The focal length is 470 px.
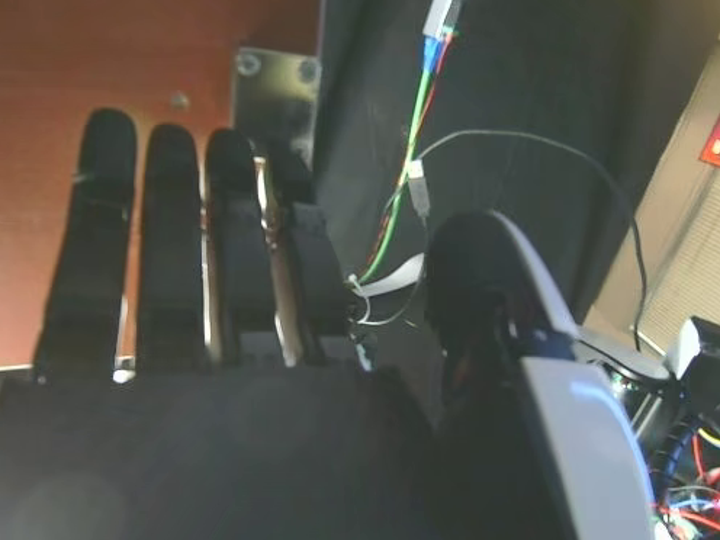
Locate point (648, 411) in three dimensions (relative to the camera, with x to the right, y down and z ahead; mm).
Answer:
(267, 131, 425)

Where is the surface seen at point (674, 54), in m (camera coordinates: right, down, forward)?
(0.604, -0.414, 0.930)

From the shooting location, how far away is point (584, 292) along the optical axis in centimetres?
116.8

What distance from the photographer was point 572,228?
3.417 ft

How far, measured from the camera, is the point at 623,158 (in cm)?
100.5

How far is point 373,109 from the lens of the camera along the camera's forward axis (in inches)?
30.37

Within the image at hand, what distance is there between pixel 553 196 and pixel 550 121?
0.159m

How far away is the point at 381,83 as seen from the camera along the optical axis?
0.755 m

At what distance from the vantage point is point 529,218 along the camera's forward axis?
3.210ft

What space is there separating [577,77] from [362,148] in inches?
16.24

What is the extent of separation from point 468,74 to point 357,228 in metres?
0.309

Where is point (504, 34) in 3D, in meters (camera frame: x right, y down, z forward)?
(0.229, -0.374, 0.774)

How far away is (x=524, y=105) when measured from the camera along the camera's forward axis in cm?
84.7

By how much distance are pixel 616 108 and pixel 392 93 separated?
0.470 m

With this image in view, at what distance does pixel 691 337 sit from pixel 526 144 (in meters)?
0.527

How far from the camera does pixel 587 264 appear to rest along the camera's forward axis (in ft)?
3.683

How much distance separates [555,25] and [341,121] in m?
0.389

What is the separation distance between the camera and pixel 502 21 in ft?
2.505
